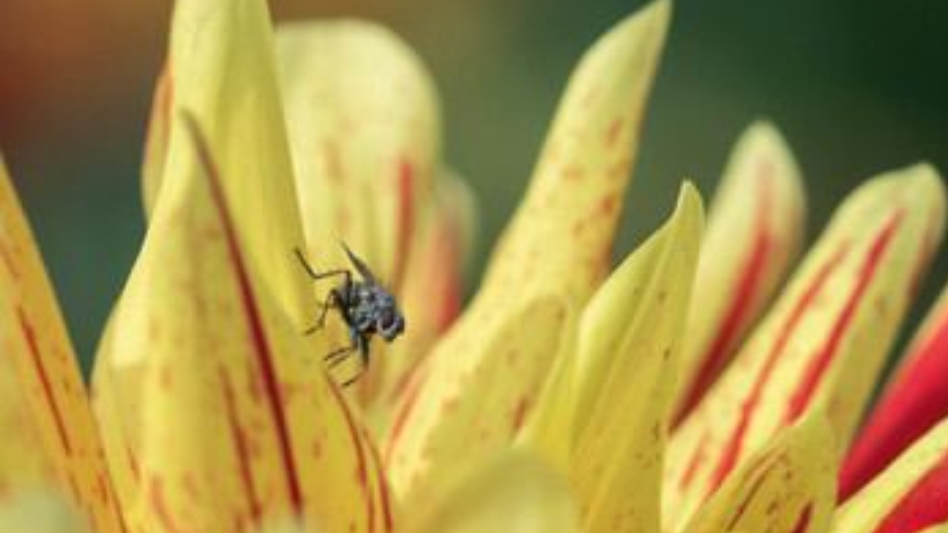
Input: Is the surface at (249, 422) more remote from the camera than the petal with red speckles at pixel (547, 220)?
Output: No.
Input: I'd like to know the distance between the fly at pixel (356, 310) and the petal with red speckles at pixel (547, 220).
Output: 1.3 cm.
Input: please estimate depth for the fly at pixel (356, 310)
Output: 17.3 cm.
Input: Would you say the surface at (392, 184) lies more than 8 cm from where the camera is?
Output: Yes.
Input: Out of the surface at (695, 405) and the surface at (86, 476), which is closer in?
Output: The surface at (86, 476).
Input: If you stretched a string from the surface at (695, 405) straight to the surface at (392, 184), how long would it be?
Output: 2.4 cm.
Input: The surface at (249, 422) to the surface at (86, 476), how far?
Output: 1.0 cm.
